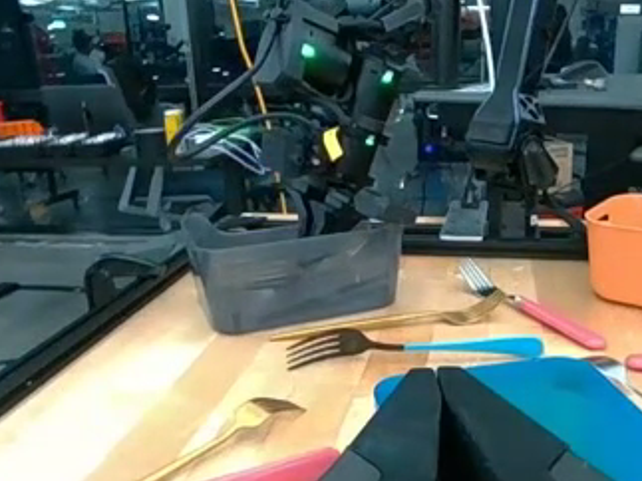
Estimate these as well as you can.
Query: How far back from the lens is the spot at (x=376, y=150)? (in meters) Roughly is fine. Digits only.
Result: 0.60
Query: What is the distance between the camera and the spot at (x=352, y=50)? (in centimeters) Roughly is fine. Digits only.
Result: 57
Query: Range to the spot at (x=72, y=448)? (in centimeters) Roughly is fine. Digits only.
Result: 42
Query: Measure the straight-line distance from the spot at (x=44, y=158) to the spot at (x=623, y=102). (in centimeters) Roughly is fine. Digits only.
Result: 180
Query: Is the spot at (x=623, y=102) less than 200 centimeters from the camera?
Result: yes
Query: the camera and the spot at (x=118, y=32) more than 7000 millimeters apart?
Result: no
